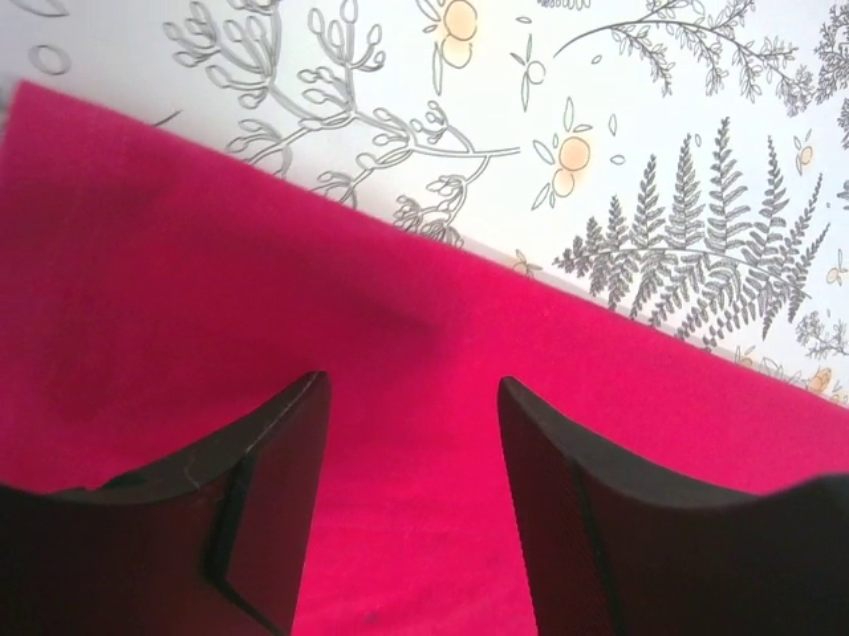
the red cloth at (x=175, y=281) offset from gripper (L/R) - Left by 6.1 centimetres
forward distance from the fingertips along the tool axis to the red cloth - 1.3 centimetres
